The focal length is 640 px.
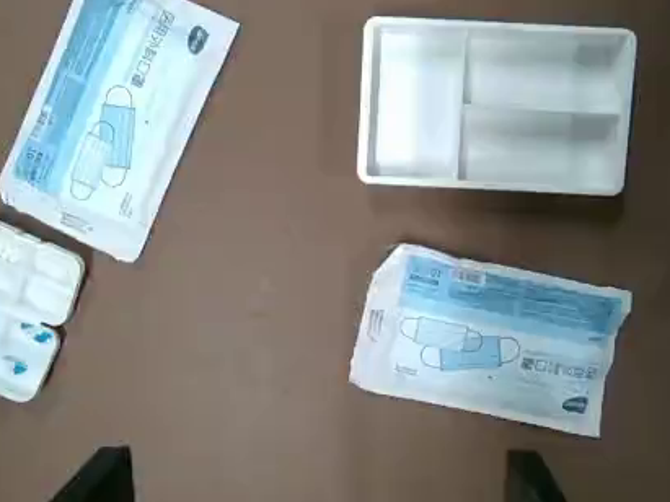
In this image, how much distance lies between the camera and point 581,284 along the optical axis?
0.582m

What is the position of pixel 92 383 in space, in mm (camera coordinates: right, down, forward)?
(-238, 130, 626)

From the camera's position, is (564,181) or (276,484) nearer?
(564,181)

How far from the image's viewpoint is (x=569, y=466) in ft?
1.993

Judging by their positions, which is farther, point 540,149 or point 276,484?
point 276,484

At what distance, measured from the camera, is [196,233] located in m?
0.606

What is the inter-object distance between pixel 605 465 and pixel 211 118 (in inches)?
19.90

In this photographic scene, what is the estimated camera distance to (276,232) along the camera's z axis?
0.601 metres

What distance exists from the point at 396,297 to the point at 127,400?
0.928 feet

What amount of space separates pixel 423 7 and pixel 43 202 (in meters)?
0.398

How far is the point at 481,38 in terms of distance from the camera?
567mm

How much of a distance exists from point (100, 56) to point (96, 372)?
0.301 metres

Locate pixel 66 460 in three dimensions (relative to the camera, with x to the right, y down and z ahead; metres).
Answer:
(-0.268, 0.209, 0.636)

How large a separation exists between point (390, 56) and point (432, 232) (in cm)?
16.7

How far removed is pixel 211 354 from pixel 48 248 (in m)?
0.182

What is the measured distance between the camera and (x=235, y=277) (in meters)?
0.608

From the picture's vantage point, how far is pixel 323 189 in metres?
0.595

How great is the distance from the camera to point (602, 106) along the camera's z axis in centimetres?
57.0

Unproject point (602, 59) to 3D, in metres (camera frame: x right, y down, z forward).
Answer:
(0.243, -0.174, 0.564)

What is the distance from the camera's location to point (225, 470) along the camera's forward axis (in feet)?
2.059
